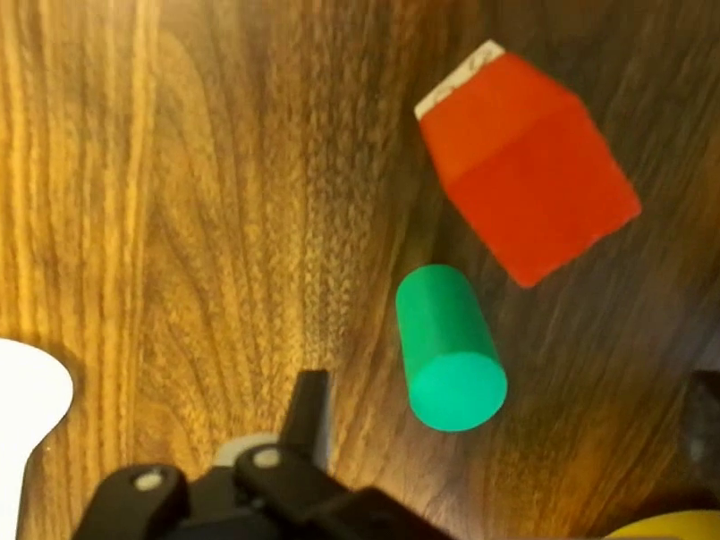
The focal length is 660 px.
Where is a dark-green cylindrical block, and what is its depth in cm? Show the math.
Position in the image: (453, 372)
Edge pixels: (403, 354), (492, 340)
Apparent span = sqrt((492 - 403)^2 + (354 - 340)^2) = 90 px
Physical span: about 2.7 cm
Distance = focal length * physical span / apparent span = 660 * 2.7 / 90 = 19.8 cm
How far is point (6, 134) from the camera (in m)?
0.20
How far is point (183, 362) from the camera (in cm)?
25.1
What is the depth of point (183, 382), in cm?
25.6
